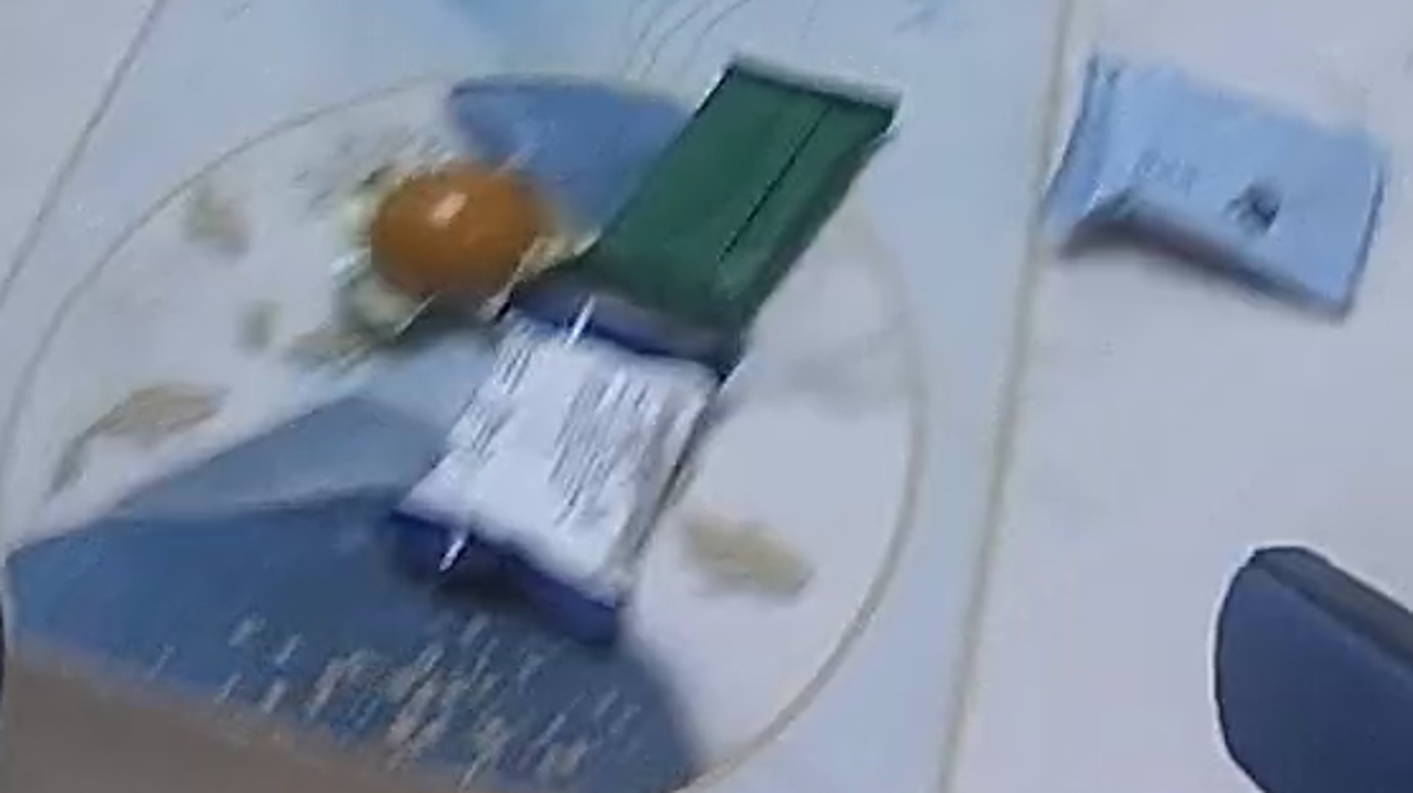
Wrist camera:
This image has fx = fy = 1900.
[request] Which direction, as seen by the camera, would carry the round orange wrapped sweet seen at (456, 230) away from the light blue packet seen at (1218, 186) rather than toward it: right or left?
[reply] left
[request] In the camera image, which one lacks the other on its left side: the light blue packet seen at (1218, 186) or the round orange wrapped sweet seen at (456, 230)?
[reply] the round orange wrapped sweet
